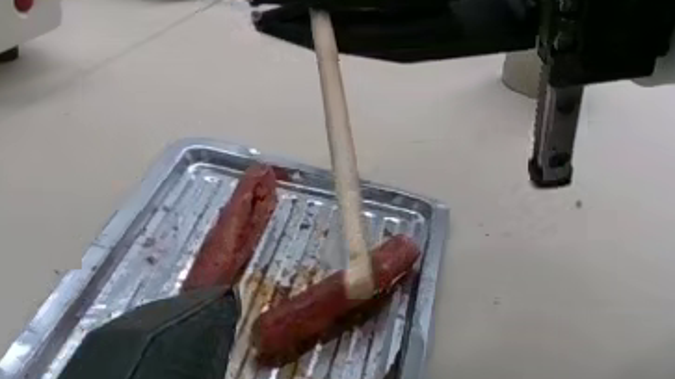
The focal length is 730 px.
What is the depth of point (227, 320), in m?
0.10
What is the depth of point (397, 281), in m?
0.31
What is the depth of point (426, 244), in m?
0.34
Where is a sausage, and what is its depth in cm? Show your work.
Position in the image: (320, 311)
Opposite edges: (324, 279), (350, 324)
Span in the image = √((350 − 324)² + (324 − 279)²) = 52 px
True span ≈ 2.1 cm
Distance from the camera = focal length × true span ÷ span in the image = 730 × 2.1 ÷ 52 = 29.5 cm
